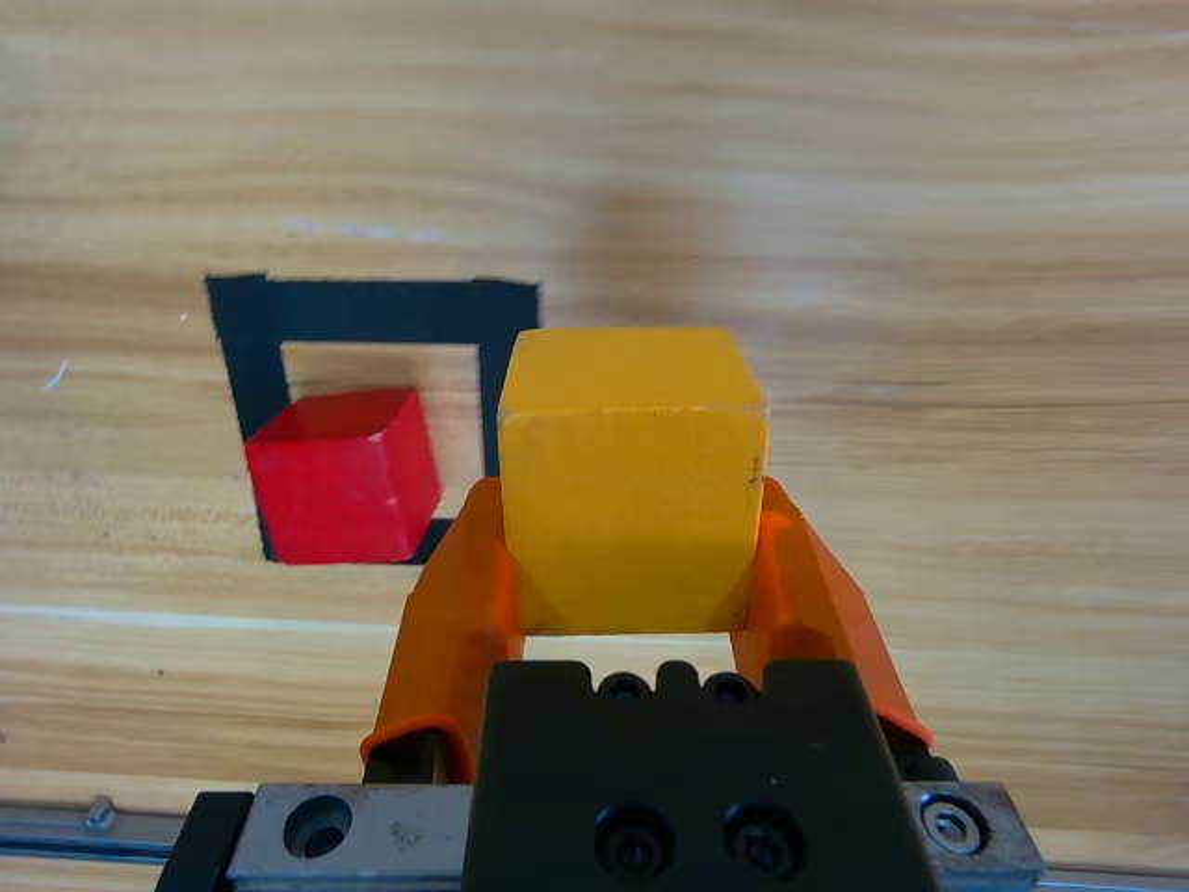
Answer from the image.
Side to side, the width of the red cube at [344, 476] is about 0.054 m.
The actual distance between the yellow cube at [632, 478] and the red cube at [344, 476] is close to 0.117 m.
